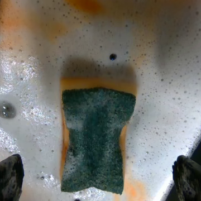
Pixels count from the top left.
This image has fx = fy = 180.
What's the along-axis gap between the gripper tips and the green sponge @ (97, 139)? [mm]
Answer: 36 mm.
